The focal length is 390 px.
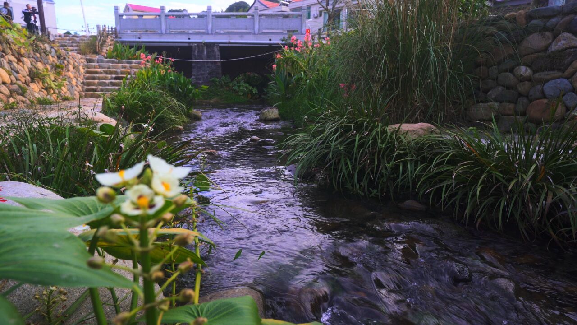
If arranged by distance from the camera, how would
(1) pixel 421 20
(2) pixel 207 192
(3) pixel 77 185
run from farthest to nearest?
(1) pixel 421 20
(2) pixel 207 192
(3) pixel 77 185

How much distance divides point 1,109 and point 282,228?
491 centimetres

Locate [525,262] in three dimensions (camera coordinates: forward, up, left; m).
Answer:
(2.55, -0.65, -1.54)

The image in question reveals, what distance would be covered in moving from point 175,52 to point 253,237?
1965 cm

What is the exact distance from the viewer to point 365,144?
374 centimetres

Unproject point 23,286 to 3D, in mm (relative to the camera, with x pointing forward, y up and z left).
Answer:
(1396, -441, 944)

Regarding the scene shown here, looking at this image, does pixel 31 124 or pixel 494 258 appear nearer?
pixel 494 258

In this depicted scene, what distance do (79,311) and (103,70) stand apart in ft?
41.4

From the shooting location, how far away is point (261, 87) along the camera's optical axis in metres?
20.4

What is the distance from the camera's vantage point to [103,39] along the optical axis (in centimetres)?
1564

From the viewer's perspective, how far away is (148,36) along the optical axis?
1898cm

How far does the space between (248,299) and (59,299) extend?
28.3 inches

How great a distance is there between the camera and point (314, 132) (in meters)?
4.41

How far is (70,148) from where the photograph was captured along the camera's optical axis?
2.69m

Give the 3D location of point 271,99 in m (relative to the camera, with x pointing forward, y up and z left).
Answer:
(11.84, 1.90, 0.52)

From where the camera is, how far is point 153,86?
8.47 meters

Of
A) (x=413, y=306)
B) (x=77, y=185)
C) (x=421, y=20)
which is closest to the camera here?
(x=413, y=306)

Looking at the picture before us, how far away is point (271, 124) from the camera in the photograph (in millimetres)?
8773

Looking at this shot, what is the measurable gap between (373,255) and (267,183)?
1.84 metres

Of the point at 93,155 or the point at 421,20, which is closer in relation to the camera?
the point at 93,155

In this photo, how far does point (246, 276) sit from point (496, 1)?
8.33 metres

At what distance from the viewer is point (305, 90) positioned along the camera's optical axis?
7.91m

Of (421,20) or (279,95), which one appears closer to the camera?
(421,20)
